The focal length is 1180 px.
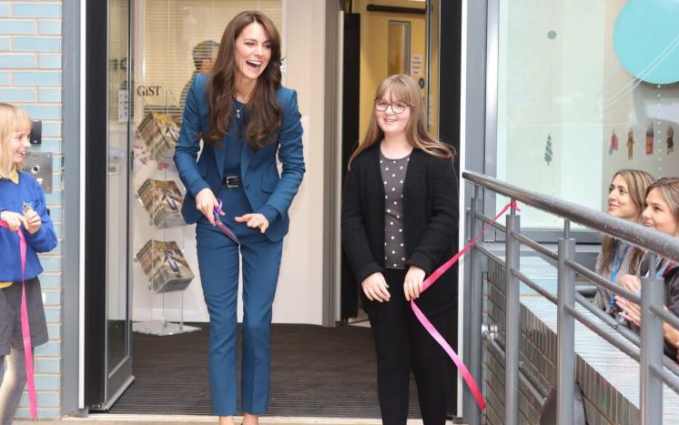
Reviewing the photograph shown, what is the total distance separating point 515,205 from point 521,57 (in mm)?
1420

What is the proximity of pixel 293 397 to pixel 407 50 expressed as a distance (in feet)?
11.3

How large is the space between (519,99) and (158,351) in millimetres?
2436

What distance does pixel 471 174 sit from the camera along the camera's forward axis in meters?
4.46

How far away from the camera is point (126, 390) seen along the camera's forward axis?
534 cm

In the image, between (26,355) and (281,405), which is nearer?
(26,355)

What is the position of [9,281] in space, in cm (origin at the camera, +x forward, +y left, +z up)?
(374, 105, -22)

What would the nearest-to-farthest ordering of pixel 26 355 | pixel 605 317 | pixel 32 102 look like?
pixel 605 317 → pixel 26 355 → pixel 32 102

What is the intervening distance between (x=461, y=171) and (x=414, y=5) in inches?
141

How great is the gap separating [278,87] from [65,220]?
1167 millimetres

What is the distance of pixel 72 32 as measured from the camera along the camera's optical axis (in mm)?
4718

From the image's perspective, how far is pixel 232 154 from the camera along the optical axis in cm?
412

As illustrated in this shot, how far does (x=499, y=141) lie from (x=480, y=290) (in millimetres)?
871

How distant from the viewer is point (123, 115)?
503cm

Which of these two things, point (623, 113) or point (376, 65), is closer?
point (623, 113)

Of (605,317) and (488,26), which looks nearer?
(605,317)

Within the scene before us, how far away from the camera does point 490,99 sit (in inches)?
191

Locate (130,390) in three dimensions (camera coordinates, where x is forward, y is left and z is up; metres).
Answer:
(5.34, 0.95, -0.81)

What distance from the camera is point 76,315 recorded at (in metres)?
4.80

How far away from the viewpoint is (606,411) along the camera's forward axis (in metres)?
3.09

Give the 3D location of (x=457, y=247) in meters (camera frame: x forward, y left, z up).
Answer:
(4.75, -0.47, -0.14)

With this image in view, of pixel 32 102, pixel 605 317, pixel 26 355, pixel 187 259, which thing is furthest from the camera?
pixel 187 259

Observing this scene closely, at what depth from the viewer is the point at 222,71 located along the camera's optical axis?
4058 mm
